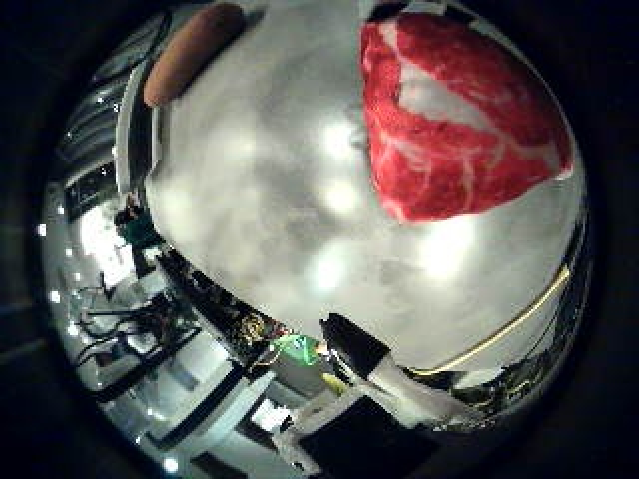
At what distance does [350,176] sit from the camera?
96 mm

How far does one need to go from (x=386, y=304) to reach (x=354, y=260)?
0.177 feet

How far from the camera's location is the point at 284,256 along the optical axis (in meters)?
0.151

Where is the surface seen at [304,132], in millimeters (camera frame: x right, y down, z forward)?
(-9, -75, 96)

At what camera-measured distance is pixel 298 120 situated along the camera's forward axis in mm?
93

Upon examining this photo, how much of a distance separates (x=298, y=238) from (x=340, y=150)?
0.080 m

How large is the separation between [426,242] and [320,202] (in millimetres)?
82

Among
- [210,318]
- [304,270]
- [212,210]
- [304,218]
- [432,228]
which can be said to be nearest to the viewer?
[432,228]

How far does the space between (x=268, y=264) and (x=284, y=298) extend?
5.1cm

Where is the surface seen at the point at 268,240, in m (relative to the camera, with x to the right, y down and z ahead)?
(-0.050, 0.004, 0.152)

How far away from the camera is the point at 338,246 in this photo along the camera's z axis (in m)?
0.121

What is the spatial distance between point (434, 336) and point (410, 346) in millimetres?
32

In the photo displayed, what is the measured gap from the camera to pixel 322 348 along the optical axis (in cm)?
95.8

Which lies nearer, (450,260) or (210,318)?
(450,260)

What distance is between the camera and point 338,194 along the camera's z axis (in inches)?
4.11

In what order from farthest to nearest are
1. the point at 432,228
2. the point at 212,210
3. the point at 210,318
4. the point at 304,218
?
1. the point at 210,318
2. the point at 212,210
3. the point at 304,218
4. the point at 432,228

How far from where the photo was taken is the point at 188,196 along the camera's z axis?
0.202 metres

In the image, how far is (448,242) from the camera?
83mm

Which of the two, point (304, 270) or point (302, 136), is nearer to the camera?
point (302, 136)

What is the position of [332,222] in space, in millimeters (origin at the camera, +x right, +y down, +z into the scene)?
(12, -11, 115)

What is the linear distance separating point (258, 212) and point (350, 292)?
0.387 feet

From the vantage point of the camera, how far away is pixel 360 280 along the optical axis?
0.125 metres

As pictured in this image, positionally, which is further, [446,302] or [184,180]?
[184,180]
